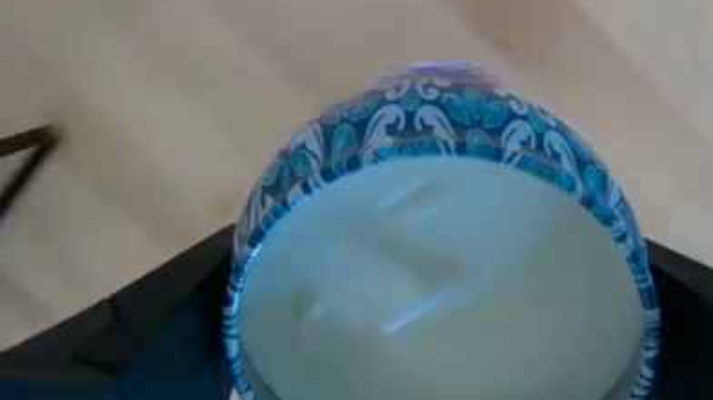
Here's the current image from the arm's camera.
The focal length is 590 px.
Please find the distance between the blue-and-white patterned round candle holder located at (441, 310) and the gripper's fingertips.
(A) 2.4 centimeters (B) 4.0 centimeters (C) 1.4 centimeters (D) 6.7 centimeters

A

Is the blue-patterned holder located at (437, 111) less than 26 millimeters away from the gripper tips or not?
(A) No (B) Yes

A

